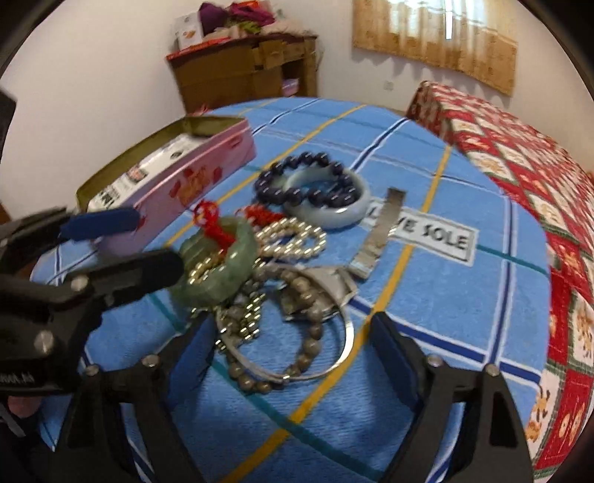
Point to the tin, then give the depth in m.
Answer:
(178, 175), 0.173 m

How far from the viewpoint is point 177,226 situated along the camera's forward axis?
18.4cm

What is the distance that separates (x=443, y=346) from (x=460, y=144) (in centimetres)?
42.5

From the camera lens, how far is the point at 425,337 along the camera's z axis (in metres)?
0.10

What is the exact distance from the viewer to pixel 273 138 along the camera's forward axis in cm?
26.2

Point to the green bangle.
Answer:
(223,268)

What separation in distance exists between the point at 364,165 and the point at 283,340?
17.8 centimetres

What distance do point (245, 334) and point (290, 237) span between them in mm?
76

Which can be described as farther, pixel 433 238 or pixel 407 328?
pixel 433 238

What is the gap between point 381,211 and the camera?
16.0 centimetres

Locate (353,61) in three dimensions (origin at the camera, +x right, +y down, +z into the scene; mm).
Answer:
(564, -1707, 1434)

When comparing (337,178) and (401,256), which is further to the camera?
(337,178)

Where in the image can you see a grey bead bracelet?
[301,357]

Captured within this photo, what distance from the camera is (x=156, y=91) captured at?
0.91 metres

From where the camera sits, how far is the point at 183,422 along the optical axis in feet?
0.27

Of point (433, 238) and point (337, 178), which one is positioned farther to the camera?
point (337, 178)

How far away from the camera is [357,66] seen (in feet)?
4.79

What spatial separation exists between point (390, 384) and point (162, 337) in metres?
0.13

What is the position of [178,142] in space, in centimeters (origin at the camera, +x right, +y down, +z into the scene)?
(-16.9, -16.8, 28.6)

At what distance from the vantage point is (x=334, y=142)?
237 mm

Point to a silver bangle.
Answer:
(348,342)
